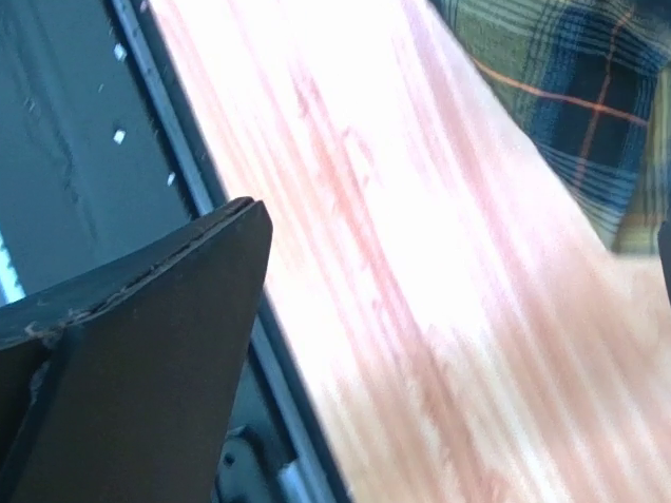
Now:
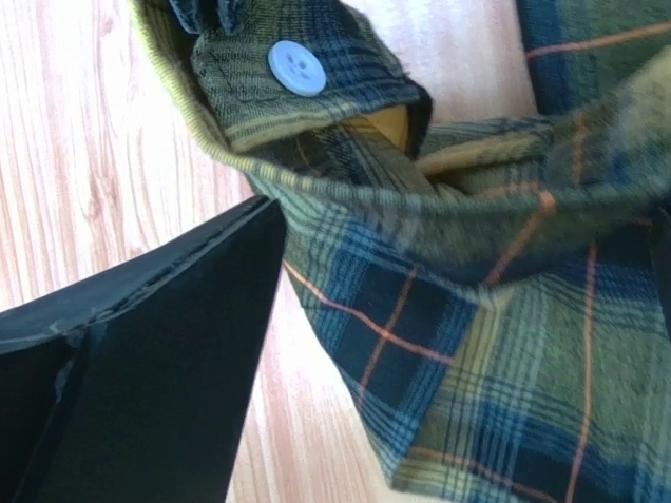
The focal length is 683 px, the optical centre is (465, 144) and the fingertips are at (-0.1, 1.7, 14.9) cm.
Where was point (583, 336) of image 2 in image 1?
out of view
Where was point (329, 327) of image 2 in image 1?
[544, 120]
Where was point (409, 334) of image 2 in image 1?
[618, 104]
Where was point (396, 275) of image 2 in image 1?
[599, 59]
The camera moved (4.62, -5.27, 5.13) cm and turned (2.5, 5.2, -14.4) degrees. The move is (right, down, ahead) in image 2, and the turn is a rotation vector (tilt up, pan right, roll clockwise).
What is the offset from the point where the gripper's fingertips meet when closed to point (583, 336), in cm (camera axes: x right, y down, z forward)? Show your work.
In image 1: out of view, so can't triangulate
Depth ≈ 21.6 cm
Right of the camera = (x - centre x) × depth / focal length = (583 - 465) × 21.6 / 683 = 3.7 cm
Down from the camera = (y - centre y) × depth / focal length = (336 - 144) × 21.6 / 683 = 6.1 cm
Offset = (right, down, depth) - fingertips = (3.7, 6.1, 21.6) - (-0.1, 1.7, 14.9) = (3.8, 4.4, 6.7) cm
Would closing now pinch that exact spot? no
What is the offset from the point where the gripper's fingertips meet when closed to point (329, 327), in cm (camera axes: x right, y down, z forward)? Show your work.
In image 1: (544, 120)
Lens distortion: small
With the camera's turn undone = (544, 120) rotated by (-2.5, -5.2, 14.4) degrees = (482, 162)
Disparity in y = 162 - 327 = -165 px
Pixels from centre = 162 - 144 = 18 px
Depth = (focal length × move down - pixels from centre × move ahead) / disparity = (683 × (-5.27) - 18 × 5.13) / (-165) = (-3599.41 - 92.34) / (-165) = -3691.75 / (-165) = 22.4 cm
Right of the camera = (x - centre x) × depth / focal length = (329 - 465) × 22.4 / 683 = -4.5 cm
Down from the camera = (y - centre y) × depth / focal length = (327 - 144) × 22.4 / 683 = 6.0 cm
Offset = (right, down, depth) - fingertips = (-4.5, 6.0, 22.4) - (-0.1, 1.7, 14.9) = (-4.4, 4.3, 7.5) cm
Would closing now pinch that exact spot? no
